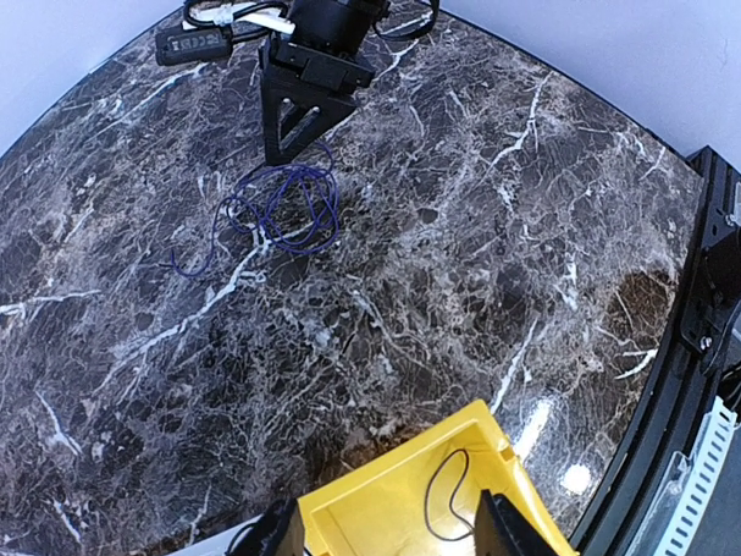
* **the slotted white strip at (720,428) along-axis offset from the gripper tips:** 16 centimeters
* **the slotted white strip at (720,428) lateral offset relative to the gripper:** right: 32 centimeters
